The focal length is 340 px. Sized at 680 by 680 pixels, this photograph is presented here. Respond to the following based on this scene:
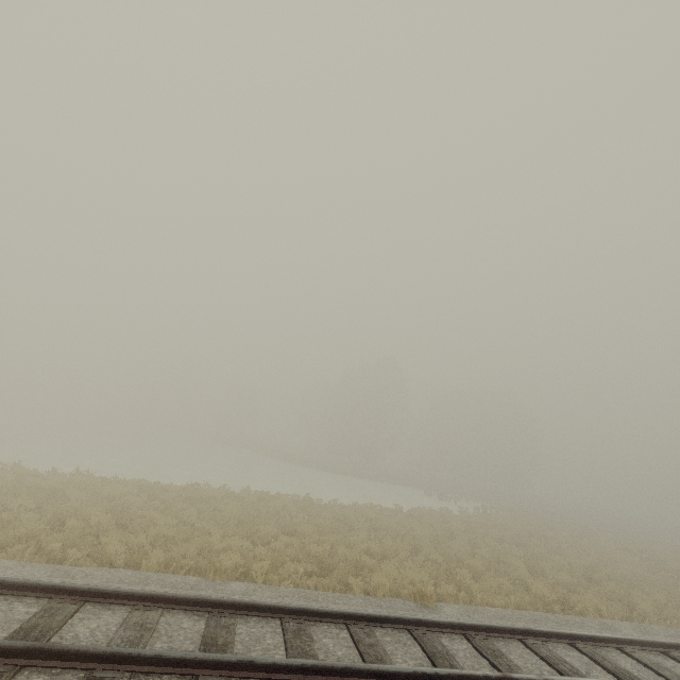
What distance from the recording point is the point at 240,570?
323 inches

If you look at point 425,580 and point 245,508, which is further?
point 245,508

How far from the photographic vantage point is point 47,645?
413cm

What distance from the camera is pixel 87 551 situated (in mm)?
8234

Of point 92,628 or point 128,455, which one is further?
point 128,455

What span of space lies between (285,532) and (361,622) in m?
7.31

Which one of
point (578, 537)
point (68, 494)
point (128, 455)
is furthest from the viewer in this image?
point (128, 455)

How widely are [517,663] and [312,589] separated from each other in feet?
14.8

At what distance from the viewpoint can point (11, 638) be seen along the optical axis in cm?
439

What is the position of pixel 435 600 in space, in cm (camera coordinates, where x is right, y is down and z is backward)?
(247, 678, -884)

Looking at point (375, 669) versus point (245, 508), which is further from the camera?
point (245, 508)

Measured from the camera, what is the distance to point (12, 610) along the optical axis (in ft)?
16.4

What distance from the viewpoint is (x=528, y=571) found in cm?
1312

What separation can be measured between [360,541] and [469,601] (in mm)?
5098

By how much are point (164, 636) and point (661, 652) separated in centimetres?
1037

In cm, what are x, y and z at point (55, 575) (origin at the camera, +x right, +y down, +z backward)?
(-538, 446, -644)

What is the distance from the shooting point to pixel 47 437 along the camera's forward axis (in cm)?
3111

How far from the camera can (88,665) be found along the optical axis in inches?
163

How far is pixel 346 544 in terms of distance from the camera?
38.4ft

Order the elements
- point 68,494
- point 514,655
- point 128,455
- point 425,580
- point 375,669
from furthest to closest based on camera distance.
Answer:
point 128,455 > point 68,494 > point 425,580 > point 514,655 > point 375,669

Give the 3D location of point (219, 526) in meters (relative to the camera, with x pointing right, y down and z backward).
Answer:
(-4.08, 6.30, -11.49)
